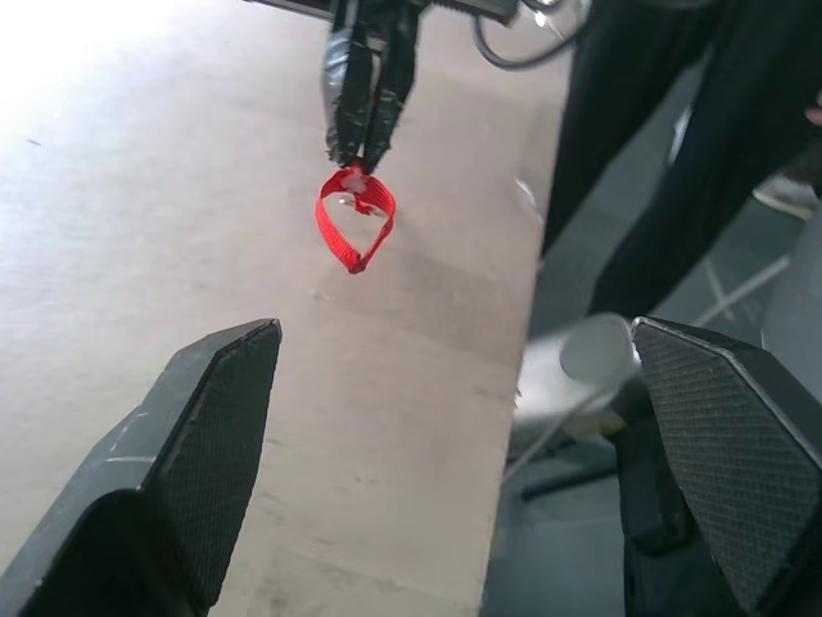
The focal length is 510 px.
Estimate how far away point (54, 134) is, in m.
0.259
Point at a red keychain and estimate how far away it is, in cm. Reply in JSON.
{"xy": [369, 193], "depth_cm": 23.6}
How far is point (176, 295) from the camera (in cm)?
21.3
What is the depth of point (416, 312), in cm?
22.7
